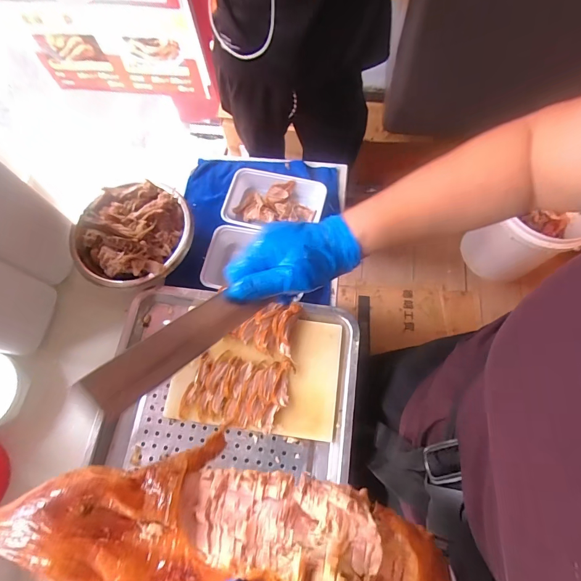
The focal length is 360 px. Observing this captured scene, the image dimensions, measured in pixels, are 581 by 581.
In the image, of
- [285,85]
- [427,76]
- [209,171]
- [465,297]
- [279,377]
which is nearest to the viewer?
[279,377]

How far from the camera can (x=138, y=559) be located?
0.196 metres

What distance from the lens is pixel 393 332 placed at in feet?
4.286

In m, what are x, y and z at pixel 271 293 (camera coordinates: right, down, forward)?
(-0.017, 0.003, 0.328)

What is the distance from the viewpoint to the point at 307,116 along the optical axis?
884 mm

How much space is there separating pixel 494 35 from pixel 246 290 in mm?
988

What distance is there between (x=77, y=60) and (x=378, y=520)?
1773 mm

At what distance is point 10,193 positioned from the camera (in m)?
0.485

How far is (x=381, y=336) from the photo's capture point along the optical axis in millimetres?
1296

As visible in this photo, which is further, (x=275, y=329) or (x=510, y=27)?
(x=510, y=27)

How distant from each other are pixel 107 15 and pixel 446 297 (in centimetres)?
157.9

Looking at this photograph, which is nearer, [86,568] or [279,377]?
[86,568]

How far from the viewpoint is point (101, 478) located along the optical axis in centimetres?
20.8

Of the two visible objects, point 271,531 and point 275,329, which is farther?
point 275,329

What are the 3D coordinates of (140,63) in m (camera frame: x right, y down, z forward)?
(-0.569, -0.863, 1.367)

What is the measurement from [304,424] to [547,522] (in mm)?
333

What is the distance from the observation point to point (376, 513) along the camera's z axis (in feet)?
0.678

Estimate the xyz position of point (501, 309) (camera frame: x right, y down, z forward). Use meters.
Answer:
(0.772, 0.071, 1.316)

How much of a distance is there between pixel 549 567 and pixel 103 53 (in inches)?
69.84

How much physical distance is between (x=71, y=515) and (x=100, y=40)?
1.671m

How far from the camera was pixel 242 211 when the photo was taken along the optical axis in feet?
2.051

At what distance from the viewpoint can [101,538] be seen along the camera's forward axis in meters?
0.195

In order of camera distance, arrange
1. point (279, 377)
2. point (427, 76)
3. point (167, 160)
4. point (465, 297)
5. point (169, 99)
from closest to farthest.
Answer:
point (279, 377)
point (427, 76)
point (465, 297)
point (169, 99)
point (167, 160)
